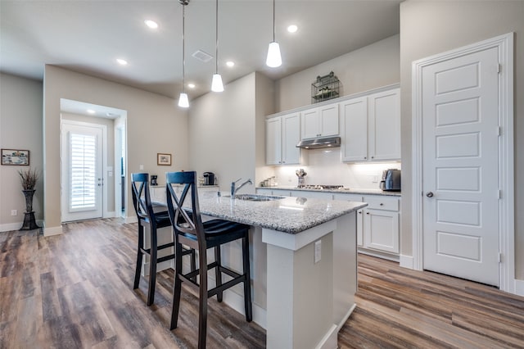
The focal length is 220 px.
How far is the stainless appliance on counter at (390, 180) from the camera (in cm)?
302.3
